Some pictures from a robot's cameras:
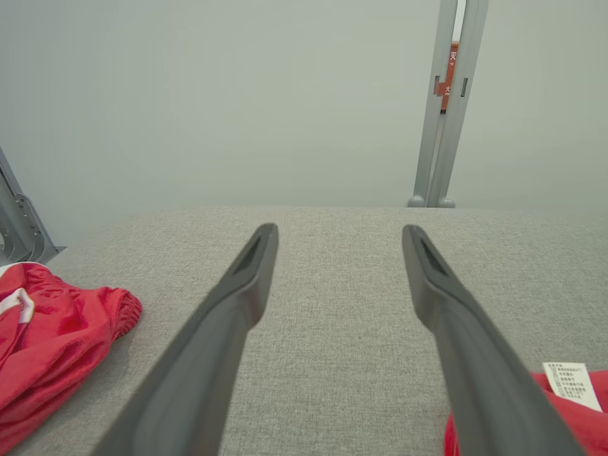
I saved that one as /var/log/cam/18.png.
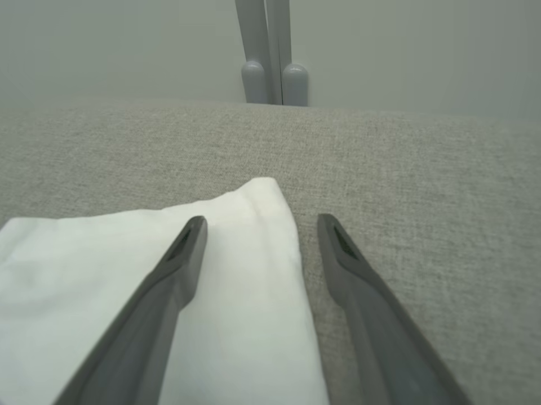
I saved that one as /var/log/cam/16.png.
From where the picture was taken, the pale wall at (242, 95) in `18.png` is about 0.633 m away.
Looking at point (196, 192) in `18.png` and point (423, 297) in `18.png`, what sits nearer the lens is point (423, 297) in `18.png`.
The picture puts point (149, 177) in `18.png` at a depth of 0.756 m.
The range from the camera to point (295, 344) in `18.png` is 0.233 m.
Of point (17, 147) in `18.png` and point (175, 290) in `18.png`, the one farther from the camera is point (17, 147) in `18.png`.
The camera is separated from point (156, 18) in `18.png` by 0.573 m.
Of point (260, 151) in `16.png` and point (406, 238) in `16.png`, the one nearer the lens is point (406, 238) in `16.png`.
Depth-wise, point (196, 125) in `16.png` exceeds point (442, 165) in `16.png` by 0.035 m.
